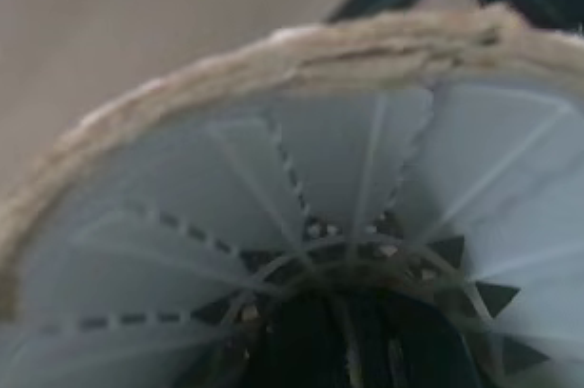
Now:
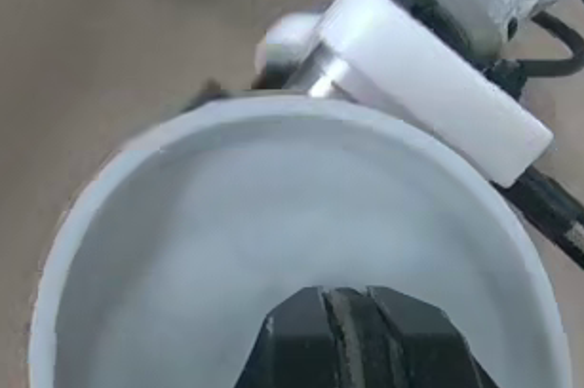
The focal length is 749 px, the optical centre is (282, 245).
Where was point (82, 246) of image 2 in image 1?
moved
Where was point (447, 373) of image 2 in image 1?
on the gripper
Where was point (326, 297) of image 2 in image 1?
on the gripper
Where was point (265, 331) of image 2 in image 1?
on the gripper
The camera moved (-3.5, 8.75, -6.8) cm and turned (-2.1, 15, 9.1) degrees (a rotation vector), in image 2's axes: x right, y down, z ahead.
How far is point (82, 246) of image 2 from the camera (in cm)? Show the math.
Match in image 1: it moved, so can't triangulate
Depth ≈ 8.9 cm
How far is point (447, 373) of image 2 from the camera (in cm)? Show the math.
Match in image 1: it moves with the camera, so can't triangulate
Depth ≈ 7.1 cm
